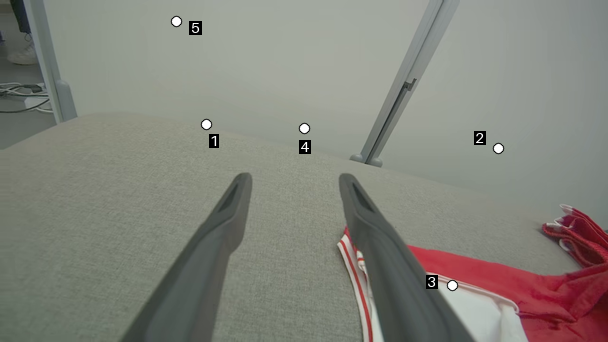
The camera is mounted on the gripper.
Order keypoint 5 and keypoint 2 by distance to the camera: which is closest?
Keypoint 5
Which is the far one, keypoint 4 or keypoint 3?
Keypoint 4
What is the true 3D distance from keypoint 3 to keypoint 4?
Around 0.569 m
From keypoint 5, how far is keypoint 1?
Around 0.290 m
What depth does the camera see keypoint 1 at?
Around 0.750 m
